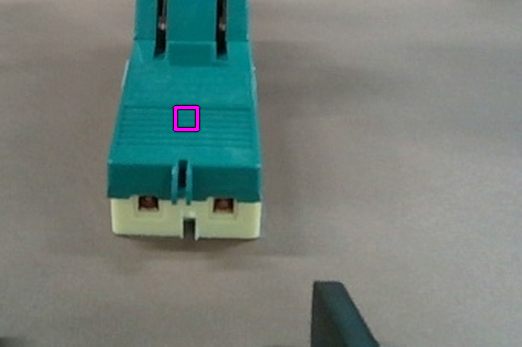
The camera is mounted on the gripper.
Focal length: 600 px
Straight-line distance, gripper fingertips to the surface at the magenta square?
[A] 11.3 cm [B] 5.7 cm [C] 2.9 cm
[B] 5.7 cm
